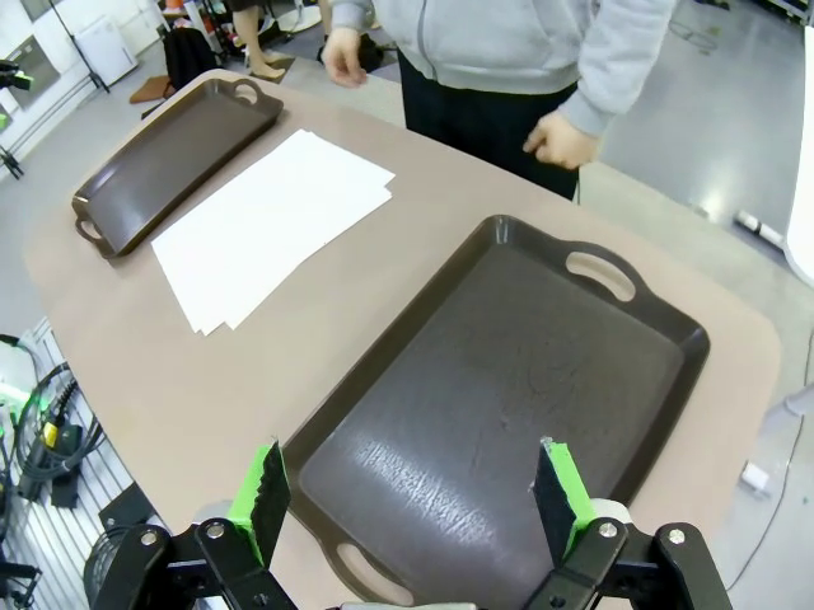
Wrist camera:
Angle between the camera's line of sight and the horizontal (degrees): 59
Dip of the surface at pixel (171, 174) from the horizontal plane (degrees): 1
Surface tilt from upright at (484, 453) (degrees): 89
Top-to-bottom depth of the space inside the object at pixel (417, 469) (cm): 2.1
